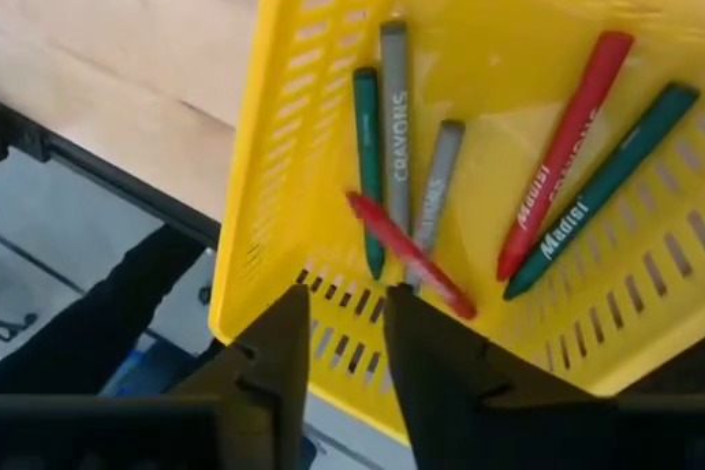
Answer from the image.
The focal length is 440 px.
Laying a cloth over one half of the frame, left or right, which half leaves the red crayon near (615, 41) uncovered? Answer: left
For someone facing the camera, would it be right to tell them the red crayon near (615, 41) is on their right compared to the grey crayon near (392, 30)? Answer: no
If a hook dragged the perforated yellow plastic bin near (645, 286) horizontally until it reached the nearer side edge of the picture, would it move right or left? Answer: right
